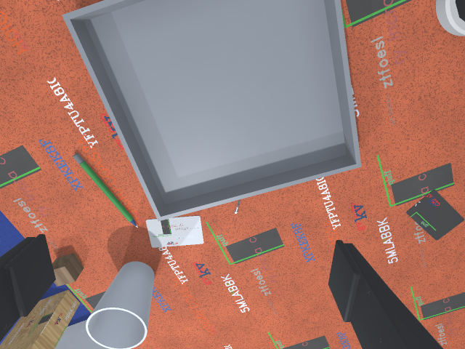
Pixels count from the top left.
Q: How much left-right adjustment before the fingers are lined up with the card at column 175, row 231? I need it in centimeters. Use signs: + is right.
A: -7.9
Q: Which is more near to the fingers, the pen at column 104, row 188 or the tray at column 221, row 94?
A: tray
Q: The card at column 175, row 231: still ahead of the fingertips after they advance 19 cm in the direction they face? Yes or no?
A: yes
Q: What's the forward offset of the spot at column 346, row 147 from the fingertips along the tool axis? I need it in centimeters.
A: 33.2
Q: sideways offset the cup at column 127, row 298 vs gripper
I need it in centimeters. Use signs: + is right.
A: -13.5
